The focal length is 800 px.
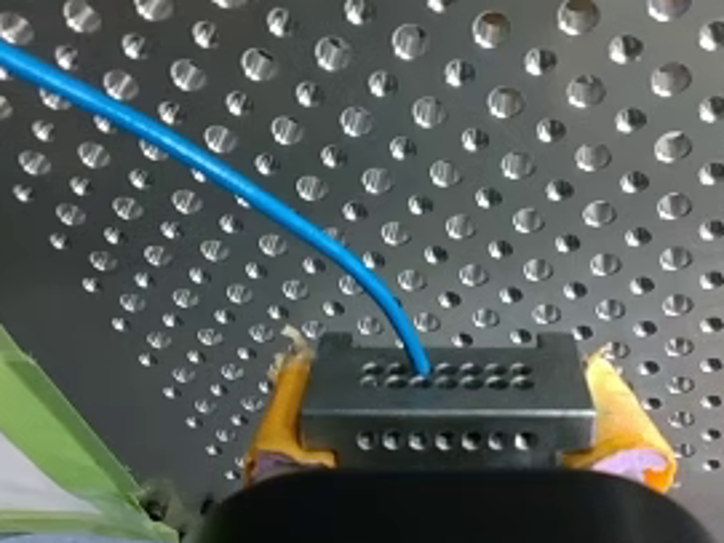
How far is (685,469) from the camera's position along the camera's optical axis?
0.996 ft

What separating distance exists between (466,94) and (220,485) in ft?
0.780

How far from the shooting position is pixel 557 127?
209 millimetres

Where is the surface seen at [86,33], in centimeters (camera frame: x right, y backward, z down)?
(-6.9, -21.3, -6.0)

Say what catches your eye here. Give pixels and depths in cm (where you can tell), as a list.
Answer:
- blue cable (172, 137)
- dark connector (452, 389): 11.6 cm

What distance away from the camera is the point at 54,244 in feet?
0.896

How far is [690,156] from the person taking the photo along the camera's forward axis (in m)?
0.204

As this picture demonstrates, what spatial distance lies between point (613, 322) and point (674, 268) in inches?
1.15

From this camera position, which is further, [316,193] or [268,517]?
[316,193]

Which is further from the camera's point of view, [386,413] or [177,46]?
[177,46]

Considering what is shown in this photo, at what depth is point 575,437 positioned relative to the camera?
111 mm

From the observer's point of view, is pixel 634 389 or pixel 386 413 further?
pixel 634 389

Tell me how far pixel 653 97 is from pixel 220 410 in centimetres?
20.9

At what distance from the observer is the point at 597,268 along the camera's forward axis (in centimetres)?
24.0

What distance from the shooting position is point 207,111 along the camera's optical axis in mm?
223

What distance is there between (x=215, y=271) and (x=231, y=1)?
0.097 m

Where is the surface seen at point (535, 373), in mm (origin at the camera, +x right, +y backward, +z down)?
(26, -119, 15)

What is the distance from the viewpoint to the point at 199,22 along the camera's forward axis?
20.4 centimetres
